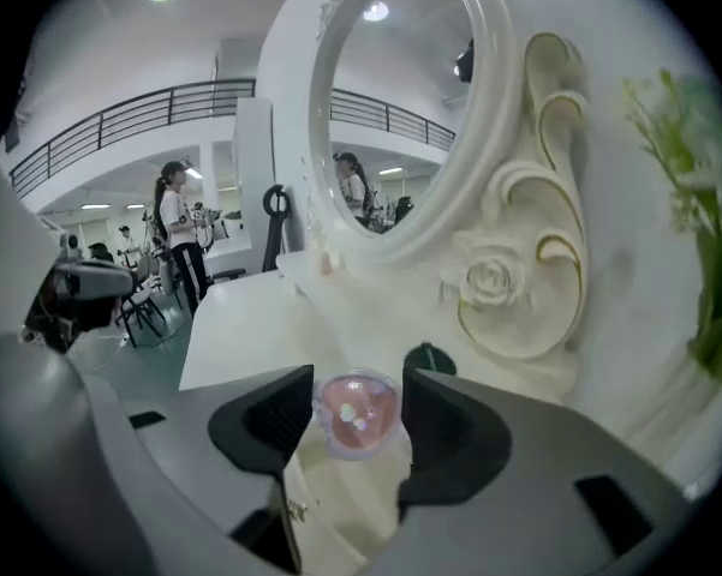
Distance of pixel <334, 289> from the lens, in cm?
37.1 cm.
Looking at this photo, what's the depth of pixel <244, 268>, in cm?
123.5 cm.
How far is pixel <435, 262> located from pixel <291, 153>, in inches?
35.3 in.
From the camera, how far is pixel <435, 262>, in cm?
21.5 cm.
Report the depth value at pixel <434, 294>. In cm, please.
23.2 cm.
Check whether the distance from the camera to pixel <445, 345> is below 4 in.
No.
